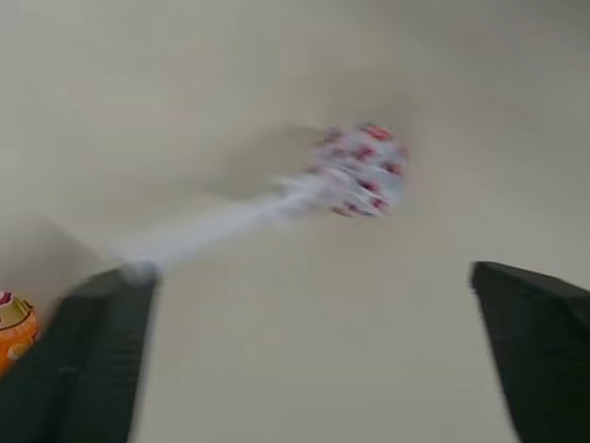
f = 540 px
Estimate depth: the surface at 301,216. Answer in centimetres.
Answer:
15.8 cm.
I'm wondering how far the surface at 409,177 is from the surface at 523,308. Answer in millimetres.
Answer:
Straight line: 80 mm.
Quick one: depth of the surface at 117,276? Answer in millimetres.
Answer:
The camera is 87 mm from the surface at 117,276.
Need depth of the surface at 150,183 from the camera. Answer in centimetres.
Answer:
Maybe 15.6 cm.
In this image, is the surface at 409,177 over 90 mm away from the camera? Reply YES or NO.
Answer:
YES
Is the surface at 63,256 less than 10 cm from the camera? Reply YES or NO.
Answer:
NO
